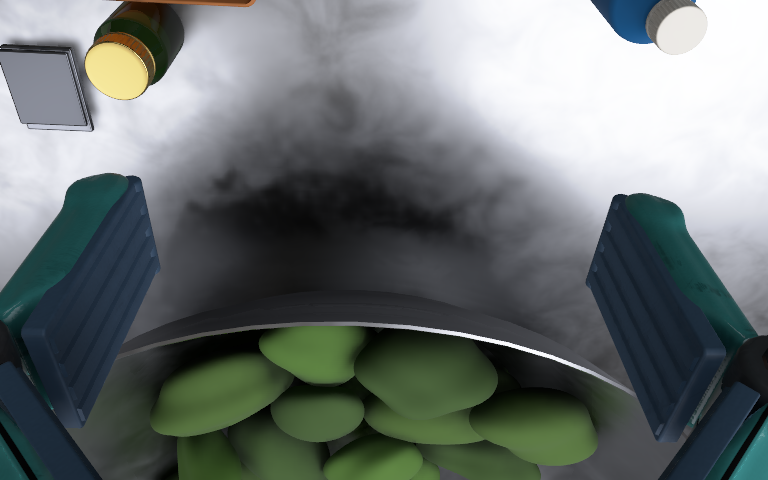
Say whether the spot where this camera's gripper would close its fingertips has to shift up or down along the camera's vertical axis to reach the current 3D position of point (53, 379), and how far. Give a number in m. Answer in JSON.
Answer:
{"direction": "down", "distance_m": 0.024}

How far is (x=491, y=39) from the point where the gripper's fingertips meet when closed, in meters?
0.442

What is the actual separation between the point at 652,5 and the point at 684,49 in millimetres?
37

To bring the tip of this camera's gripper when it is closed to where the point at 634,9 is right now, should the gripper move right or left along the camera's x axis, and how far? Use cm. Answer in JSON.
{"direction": "right", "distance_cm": 17.1}

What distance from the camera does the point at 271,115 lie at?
579 millimetres

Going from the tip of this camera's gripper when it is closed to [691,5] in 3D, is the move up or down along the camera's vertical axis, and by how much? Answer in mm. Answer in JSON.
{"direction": "up", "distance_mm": 143}

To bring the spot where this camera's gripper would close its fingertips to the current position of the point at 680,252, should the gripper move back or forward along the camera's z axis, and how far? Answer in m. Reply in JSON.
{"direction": "back", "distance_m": 0.023}

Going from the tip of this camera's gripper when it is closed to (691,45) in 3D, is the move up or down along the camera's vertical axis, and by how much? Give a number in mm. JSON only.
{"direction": "up", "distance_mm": 123}

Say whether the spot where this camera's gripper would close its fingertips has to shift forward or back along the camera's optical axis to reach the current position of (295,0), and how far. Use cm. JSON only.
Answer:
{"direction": "forward", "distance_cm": 37.7}

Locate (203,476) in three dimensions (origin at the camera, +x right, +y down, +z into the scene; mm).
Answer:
(-209, 274, 727)

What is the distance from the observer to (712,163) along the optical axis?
61.3 centimetres

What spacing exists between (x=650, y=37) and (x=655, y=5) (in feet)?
0.065

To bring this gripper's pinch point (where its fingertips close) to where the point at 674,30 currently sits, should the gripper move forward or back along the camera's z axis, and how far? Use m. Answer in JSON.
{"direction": "forward", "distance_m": 0.260}

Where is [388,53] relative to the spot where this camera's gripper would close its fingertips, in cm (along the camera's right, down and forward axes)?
(0.5, -15.9, 40.5)

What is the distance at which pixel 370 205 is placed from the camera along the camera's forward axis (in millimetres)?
643

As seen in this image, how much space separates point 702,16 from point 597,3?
0.097m

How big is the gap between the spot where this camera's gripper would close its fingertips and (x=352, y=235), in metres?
0.532

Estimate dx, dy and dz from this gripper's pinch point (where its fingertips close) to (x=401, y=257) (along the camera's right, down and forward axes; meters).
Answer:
(0.021, 0.022, 0.551)

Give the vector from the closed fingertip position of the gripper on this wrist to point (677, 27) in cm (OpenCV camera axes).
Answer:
(18.7, -13.2, 25.9)

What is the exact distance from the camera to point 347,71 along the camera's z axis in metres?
0.552
